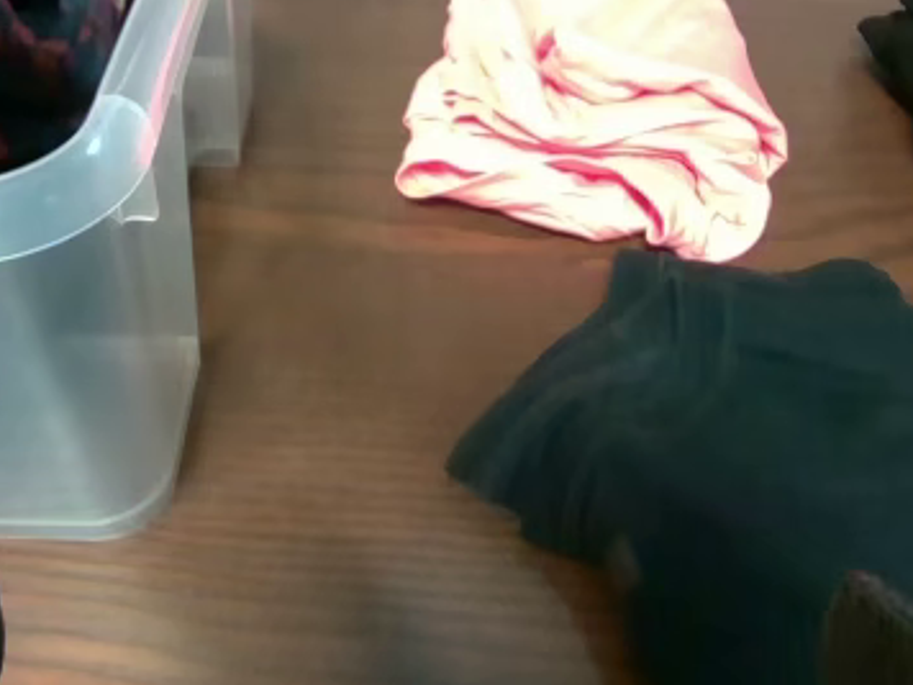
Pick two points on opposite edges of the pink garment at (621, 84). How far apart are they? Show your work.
Actual size ≈ 14.6 cm
Edges: (443, 43), (778, 121)
Apparent size = √((778 - 443)² + (121 - 43)²) = 344 px
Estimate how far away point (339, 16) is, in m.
0.433
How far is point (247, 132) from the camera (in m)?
0.363
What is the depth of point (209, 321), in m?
0.290
